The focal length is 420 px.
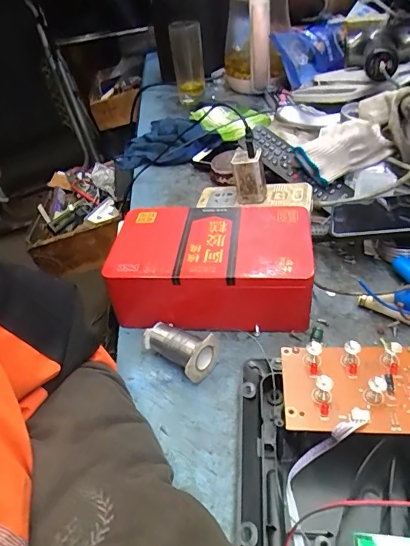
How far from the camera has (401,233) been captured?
45.3cm

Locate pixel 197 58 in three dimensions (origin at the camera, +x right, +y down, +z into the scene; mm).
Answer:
(-16, -455, 898)

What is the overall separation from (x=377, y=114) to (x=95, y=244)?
54.0 centimetres

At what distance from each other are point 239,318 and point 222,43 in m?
0.765

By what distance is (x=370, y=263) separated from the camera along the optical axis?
0.501 meters

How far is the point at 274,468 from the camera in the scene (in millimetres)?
313

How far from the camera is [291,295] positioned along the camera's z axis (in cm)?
39.5

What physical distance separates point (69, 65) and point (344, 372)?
199.9 centimetres

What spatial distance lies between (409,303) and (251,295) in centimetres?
15.4

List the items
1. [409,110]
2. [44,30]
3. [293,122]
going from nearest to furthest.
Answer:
[409,110] → [293,122] → [44,30]

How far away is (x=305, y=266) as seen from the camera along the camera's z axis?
1.271 ft

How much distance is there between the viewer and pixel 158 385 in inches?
15.54

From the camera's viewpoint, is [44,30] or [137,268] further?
[44,30]

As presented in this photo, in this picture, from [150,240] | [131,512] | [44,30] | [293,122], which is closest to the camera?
[131,512]

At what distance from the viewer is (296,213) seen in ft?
1.502

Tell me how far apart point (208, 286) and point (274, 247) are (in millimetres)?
78

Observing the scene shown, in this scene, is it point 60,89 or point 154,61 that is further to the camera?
point 60,89

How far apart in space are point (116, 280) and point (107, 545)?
0.819 feet

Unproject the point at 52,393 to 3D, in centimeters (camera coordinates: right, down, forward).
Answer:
(-10.8, 8.5, 29.9)

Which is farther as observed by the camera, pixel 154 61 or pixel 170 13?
pixel 154 61

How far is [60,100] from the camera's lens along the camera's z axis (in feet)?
6.212

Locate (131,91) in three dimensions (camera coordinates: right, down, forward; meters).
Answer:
(-0.250, -0.619, 1.438)

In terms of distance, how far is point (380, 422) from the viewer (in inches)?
11.09
